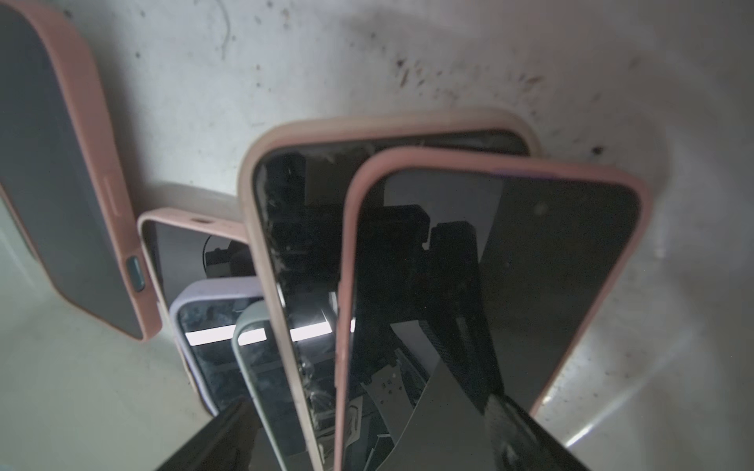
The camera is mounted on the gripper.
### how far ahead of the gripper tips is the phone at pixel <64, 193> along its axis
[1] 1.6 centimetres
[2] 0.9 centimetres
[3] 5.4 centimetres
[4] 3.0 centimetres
3

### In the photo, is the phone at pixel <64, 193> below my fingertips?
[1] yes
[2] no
2

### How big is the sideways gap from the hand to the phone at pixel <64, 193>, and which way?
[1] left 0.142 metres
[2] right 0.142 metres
1

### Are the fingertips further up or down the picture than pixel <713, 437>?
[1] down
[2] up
2

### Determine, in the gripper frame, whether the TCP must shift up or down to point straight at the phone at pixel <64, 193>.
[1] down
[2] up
2

